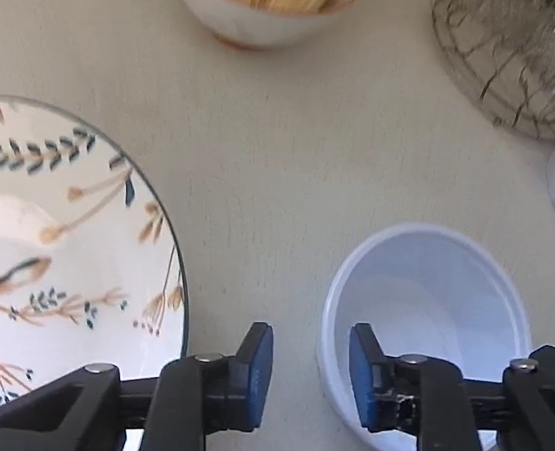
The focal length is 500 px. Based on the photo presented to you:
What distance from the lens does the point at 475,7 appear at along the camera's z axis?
313 mm

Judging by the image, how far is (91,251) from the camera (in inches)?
8.25

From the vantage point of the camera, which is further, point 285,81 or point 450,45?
point 450,45

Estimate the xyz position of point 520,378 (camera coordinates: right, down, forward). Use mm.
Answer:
(50, 32, 92)

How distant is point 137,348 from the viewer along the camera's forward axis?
19.7 cm

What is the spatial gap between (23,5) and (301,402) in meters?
0.300

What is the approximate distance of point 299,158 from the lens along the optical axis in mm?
296

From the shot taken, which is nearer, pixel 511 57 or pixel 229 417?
pixel 229 417

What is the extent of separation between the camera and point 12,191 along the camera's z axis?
0.209 metres

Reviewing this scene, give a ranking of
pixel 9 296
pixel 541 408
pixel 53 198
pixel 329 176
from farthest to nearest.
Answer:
pixel 329 176 > pixel 53 198 > pixel 9 296 > pixel 541 408

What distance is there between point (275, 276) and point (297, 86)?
0.424 feet

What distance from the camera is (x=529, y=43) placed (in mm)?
301

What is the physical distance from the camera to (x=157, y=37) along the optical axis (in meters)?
0.300

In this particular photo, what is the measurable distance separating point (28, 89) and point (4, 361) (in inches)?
6.30

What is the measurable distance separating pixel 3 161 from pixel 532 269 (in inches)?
13.13

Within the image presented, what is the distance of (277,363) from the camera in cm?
24.6

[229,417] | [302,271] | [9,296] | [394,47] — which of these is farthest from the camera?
[394,47]

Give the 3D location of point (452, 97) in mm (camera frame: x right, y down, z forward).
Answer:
(133, -99, 358)

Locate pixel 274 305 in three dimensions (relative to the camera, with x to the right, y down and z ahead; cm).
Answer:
(-0.2, 4.2, 25.8)

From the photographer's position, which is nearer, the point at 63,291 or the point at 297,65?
the point at 63,291

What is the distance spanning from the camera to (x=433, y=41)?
0.377 m

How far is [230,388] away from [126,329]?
4.47 inches

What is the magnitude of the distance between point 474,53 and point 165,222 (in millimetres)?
280
